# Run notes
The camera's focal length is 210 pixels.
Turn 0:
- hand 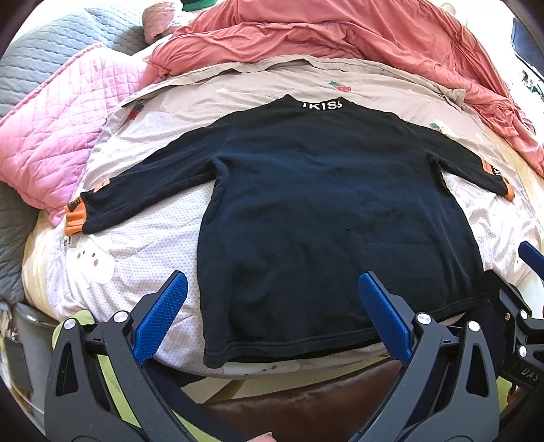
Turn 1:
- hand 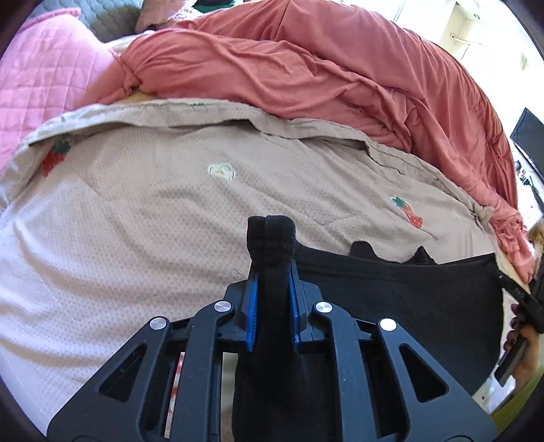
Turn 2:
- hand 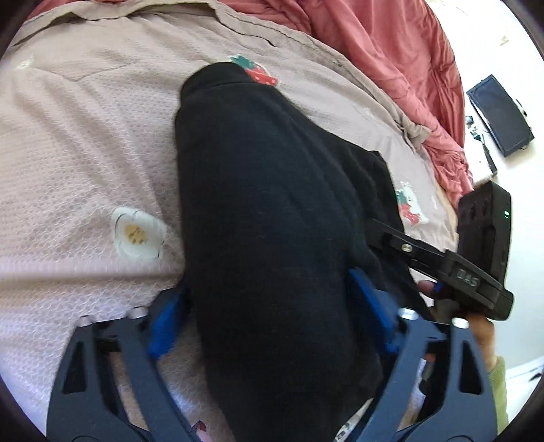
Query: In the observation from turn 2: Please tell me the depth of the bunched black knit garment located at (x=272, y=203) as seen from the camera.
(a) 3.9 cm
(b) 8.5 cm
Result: b
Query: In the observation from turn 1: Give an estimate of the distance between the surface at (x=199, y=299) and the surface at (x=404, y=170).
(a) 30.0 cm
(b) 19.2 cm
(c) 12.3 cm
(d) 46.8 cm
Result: d
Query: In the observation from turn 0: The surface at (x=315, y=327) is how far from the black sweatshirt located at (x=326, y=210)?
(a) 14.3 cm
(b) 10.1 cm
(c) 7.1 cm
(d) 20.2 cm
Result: a
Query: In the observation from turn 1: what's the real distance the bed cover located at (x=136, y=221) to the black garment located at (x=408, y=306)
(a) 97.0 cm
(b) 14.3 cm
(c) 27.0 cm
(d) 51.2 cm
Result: c
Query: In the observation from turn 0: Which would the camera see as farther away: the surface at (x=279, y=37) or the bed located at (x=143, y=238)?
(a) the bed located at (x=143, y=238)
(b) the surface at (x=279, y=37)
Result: b
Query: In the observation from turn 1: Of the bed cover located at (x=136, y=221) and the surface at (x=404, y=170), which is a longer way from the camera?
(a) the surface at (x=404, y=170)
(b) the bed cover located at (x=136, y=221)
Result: a
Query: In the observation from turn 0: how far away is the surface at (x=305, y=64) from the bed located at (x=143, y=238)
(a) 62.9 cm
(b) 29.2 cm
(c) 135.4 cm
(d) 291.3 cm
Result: a
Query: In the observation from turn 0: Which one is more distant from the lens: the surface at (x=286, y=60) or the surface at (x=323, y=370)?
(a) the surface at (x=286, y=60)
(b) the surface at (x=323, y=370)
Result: a
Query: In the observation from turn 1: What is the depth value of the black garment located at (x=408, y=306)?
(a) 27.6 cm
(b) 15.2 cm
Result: b
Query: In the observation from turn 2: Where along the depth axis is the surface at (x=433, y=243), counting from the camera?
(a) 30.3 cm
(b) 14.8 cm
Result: a
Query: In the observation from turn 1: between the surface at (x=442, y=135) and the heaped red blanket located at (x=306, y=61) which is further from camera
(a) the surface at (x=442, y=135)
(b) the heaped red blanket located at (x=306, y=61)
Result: a
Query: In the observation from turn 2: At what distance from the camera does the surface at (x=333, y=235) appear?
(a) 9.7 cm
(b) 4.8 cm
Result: a
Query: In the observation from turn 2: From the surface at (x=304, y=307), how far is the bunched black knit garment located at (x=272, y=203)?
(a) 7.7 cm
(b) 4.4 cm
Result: b
